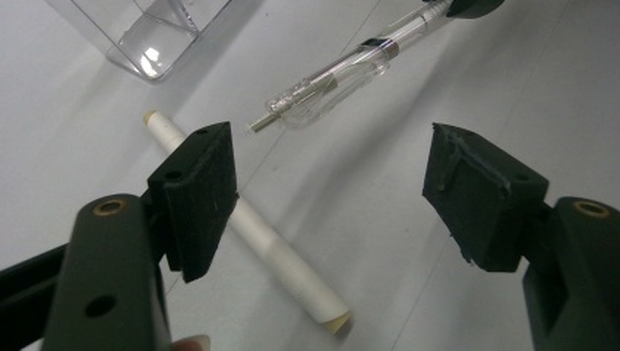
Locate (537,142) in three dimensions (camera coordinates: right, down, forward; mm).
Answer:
(101, -15, 140)

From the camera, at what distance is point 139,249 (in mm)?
62

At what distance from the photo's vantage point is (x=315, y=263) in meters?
0.136

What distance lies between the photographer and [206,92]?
0.186 metres

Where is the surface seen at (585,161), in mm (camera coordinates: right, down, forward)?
(116, -6, 133)

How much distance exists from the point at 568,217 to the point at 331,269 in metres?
0.087

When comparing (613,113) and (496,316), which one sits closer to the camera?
(496,316)

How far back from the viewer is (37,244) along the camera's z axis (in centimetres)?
16.6

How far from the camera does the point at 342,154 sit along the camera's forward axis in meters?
0.155

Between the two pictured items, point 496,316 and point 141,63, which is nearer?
point 496,316

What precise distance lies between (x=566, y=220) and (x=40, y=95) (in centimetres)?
28.5

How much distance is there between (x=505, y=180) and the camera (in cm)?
7.3

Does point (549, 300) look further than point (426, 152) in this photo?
No

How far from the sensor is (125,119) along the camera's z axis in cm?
19.0

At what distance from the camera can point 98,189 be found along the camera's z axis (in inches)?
6.81

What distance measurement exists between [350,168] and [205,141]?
76 mm

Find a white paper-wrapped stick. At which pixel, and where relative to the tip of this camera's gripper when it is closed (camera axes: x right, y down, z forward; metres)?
(252, 225), offset (-0.030, 0.026, 0.029)

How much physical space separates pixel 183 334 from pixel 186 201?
8.9cm
